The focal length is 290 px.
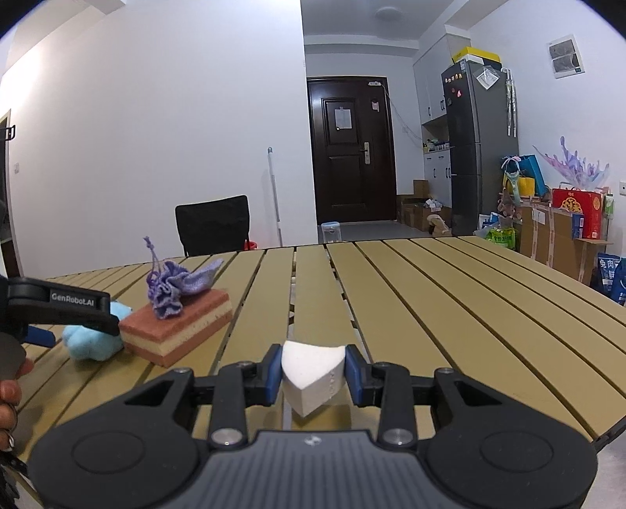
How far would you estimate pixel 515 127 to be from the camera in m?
1.988

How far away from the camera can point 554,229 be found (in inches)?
50.41

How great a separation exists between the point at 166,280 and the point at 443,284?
1.006ft

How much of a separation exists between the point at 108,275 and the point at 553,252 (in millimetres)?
2076

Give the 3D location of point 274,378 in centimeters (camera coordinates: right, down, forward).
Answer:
(-1.6, 3.7, 10.9)

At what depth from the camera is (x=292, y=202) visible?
172.5cm

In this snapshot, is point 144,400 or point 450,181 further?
point 450,181

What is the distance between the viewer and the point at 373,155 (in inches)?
148.79

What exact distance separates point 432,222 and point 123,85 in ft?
10.390

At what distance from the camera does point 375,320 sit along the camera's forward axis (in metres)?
0.267

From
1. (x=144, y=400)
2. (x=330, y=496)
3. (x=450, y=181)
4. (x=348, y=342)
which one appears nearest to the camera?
(x=330, y=496)

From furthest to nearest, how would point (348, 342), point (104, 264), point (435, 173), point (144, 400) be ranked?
point (435, 173)
point (104, 264)
point (348, 342)
point (144, 400)

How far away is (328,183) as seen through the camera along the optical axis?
12.728ft

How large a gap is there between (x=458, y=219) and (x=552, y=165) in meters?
1.217

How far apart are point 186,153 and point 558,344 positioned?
6.353 feet

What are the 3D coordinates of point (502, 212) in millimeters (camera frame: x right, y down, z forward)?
(1639, -618, 2117)

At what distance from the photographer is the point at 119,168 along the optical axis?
1.553 meters

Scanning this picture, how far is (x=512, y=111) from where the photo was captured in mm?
1929

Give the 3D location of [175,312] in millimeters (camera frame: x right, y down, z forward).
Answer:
(-116, 24, 221)

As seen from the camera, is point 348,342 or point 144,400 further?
point 348,342

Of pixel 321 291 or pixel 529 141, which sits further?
pixel 529 141

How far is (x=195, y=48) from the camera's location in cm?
132.7

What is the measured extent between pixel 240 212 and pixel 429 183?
3.354m
